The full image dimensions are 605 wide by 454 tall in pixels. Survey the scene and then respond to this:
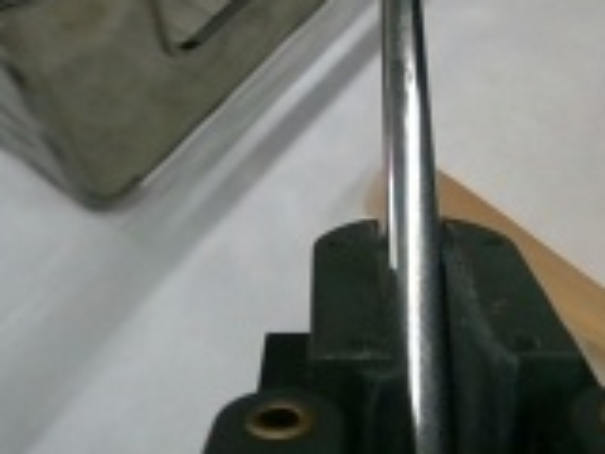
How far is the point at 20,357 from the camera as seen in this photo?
0.203 metres

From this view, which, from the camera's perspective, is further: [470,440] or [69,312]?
[69,312]

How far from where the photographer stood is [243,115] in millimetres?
236

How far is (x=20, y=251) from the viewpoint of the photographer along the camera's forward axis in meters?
0.218

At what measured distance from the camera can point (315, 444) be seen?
6.9 cm

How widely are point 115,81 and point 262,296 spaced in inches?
2.47

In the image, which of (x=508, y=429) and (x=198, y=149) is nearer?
(x=508, y=429)

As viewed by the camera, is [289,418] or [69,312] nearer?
[289,418]

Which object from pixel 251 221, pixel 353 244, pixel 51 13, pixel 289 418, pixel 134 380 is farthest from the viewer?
pixel 251 221

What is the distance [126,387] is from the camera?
0.197 m

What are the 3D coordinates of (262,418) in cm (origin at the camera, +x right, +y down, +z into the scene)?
(-0.3, 1.7, 7.4)

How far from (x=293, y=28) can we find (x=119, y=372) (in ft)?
0.369

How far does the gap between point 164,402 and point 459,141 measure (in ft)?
0.345

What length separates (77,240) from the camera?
21.9 cm

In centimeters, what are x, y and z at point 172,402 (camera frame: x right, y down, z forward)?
(-3.0, 4.1, 19.4)

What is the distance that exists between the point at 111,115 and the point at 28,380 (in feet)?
0.218

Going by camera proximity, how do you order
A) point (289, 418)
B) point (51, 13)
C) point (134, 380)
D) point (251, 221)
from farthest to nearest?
point (251, 221) → point (134, 380) → point (51, 13) → point (289, 418)

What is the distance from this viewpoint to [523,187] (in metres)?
0.218

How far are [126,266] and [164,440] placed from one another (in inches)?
1.87

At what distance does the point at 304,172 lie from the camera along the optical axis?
225 mm

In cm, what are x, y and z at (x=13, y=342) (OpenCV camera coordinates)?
(-7.1, 2.8, 20.5)

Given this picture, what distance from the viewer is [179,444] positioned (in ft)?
0.620

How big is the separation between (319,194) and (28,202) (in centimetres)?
7.9
